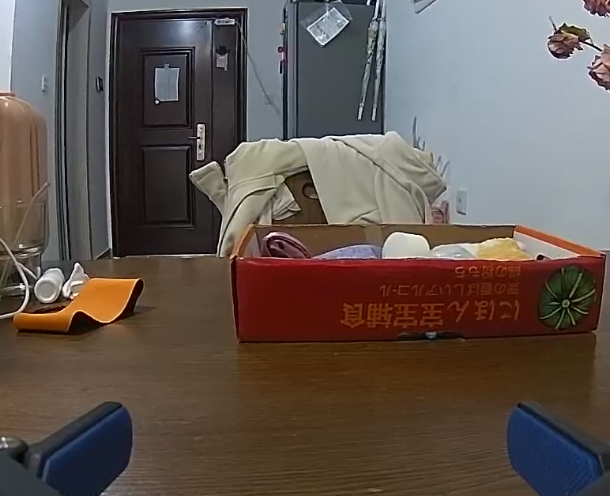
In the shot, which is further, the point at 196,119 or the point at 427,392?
the point at 196,119

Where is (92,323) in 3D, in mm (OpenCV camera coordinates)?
(-196, 69, 515)

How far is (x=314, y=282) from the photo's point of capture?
47.0cm

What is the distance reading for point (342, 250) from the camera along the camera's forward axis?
2.129ft

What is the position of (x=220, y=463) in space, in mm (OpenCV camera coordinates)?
(-43, 108, 281)

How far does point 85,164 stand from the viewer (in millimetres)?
4169

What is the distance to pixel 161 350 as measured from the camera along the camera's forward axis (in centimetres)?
44.8

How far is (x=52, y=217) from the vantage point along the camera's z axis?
3405 millimetres

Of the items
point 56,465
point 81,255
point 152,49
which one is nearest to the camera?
point 56,465

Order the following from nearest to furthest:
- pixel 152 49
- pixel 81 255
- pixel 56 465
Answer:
pixel 56 465
pixel 81 255
pixel 152 49

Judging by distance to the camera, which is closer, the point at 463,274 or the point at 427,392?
the point at 427,392

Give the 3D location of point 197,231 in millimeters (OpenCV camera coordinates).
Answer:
(-906, -141, 4908)

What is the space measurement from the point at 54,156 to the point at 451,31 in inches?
101.72

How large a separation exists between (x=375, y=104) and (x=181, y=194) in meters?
2.195

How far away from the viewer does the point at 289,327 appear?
0.476m

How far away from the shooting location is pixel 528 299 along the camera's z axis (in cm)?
47.0

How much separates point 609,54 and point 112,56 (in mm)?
4539

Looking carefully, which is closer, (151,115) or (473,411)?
(473,411)

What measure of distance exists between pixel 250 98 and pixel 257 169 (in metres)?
3.627

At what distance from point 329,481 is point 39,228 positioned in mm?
593

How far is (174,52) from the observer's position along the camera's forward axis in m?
4.685

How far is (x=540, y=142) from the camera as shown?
1524mm

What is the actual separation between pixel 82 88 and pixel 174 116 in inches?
36.64
